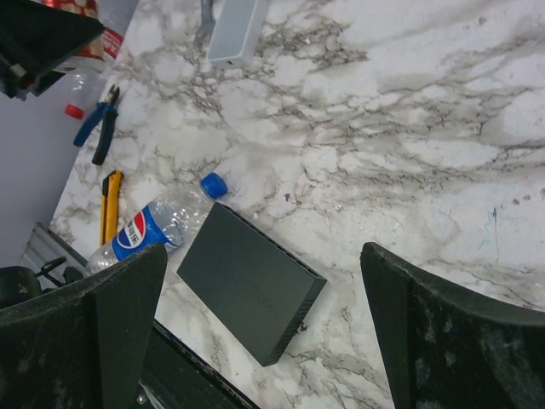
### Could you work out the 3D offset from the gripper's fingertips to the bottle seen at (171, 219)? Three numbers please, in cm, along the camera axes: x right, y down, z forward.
(-12.5, -0.4, 27.2)

